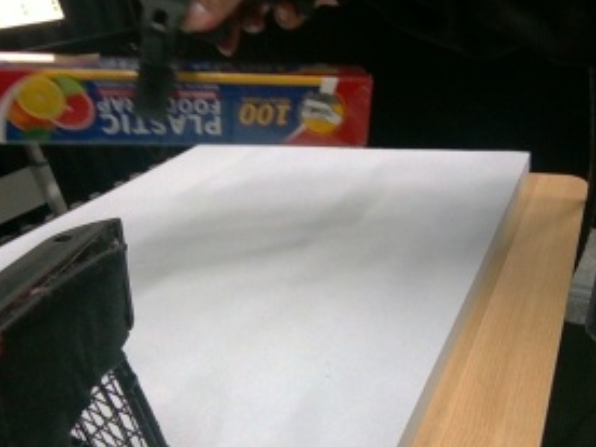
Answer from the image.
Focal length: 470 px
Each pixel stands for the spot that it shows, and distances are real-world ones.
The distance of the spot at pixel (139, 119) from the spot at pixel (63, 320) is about thirty centimetres.
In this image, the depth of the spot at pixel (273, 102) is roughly thirty-four centimetres.
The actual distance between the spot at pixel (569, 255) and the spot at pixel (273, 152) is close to forty-two centimetres.
